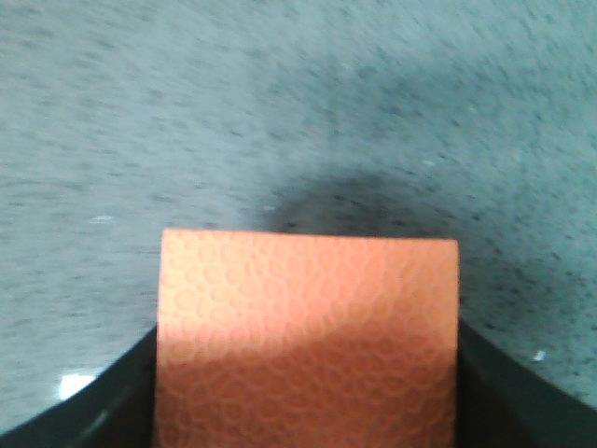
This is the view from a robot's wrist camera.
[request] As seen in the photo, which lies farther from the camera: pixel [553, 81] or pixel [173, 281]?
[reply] My answer is pixel [553, 81].
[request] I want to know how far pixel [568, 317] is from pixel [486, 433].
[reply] It comes to 14.2 cm.
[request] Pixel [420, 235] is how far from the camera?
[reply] About 18.3 cm.
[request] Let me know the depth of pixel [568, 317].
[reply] 17.9 cm or so.
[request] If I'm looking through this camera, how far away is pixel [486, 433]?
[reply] The camera is 6.3 cm from pixel [486, 433].
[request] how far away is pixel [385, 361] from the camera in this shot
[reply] Its depth is about 8.6 cm.
